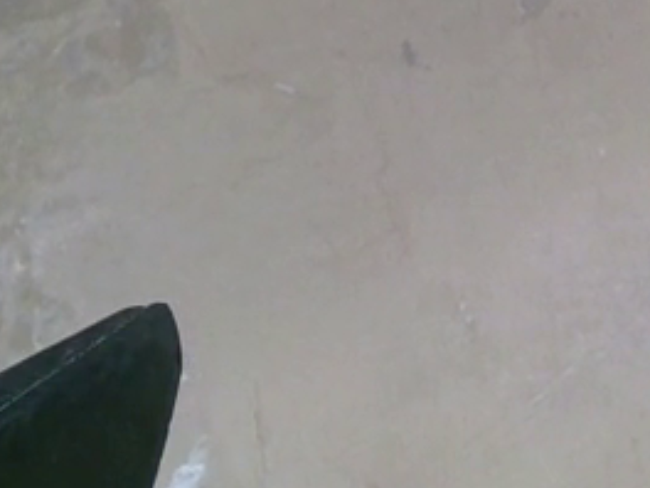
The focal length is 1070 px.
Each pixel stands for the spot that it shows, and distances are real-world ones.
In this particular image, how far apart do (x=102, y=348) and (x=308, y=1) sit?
346mm

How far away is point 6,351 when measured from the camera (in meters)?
0.441

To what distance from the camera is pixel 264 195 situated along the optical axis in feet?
1.454

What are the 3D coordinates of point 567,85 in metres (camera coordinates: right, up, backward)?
(0.104, 0.068, -0.441)

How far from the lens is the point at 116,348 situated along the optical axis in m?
0.134

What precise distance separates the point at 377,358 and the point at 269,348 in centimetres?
4.2

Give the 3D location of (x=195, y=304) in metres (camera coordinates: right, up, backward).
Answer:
(-0.048, -0.023, -0.438)

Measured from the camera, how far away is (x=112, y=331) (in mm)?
139

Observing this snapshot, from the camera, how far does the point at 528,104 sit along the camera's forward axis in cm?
44.1

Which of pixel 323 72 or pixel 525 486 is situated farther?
pixel 323 72

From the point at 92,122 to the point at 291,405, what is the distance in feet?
0.463

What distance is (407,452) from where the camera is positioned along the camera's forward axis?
421mm

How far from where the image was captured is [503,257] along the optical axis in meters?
0.431

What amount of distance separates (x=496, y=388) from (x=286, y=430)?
0.270 ft

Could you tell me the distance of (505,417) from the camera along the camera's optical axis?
420 mm

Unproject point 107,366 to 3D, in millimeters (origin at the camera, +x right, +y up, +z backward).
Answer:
(-24, -14, -132)

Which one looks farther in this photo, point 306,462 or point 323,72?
point 323,72

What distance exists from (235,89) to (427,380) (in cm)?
14.3

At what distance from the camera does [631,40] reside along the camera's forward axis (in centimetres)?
44.3
